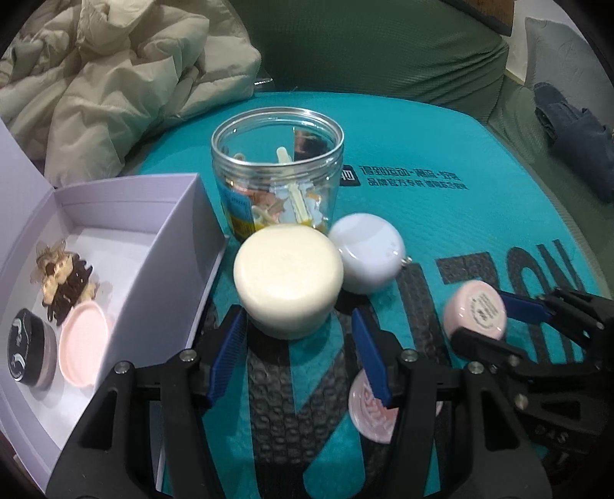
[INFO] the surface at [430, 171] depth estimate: 23.7 cm
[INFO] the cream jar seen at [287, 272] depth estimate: 10.2 cm
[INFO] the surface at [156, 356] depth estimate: 8.6 cm
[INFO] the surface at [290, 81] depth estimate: 40.8 cm
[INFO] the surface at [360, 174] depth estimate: 22.4 cm
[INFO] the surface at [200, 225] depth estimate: 12.3 cm
